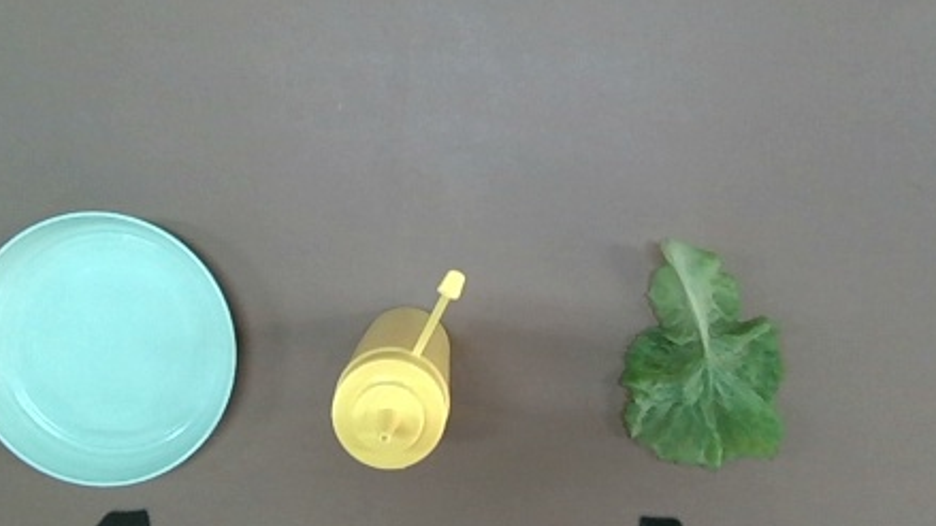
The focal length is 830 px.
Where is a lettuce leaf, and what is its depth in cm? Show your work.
Pixel: (704, 371)
Edge pixels: (698, 249), (704, 464)
Apparent size = sqrt((704 - 698)**2 + (464 - 249)**2) = 215 px
Real size ~ 15.3 cm
Distance = focal length * real size / apparent size = 830 * 15.3 / 215 = 59.1 cm
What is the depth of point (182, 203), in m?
0.598
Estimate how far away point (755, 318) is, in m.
0.593
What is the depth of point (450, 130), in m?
0.589
